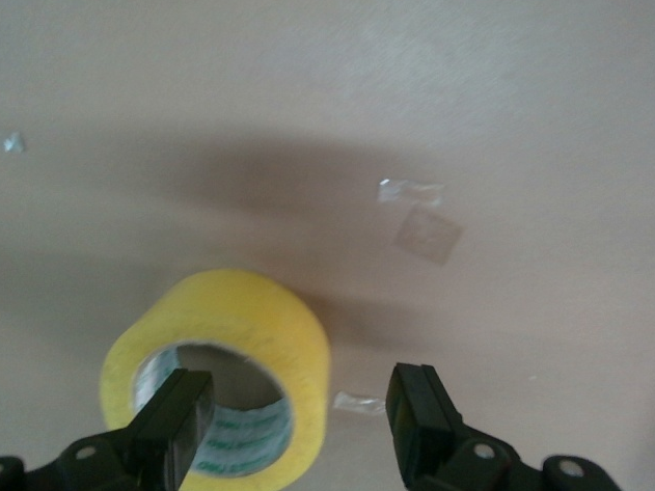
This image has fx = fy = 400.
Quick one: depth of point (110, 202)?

20.9 cm

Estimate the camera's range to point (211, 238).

21.3 cm

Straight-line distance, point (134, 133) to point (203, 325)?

10.2 cm

